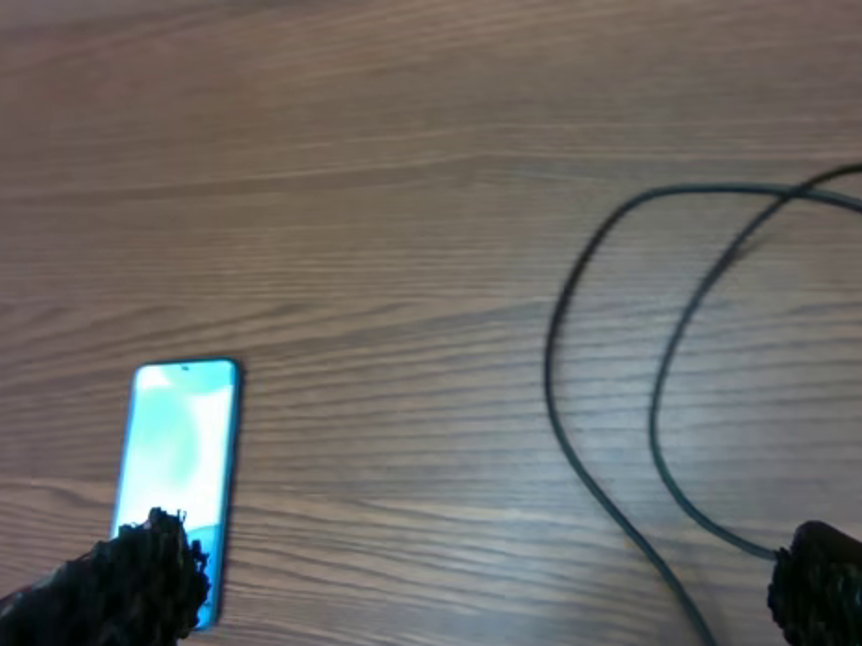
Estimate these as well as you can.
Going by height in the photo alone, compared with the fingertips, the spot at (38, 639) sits lower.
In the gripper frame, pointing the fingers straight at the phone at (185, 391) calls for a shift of 20.0 cm left and 12.1 cm down.
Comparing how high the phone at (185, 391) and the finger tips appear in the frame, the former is higher.
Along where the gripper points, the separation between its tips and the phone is 25.4 cm.
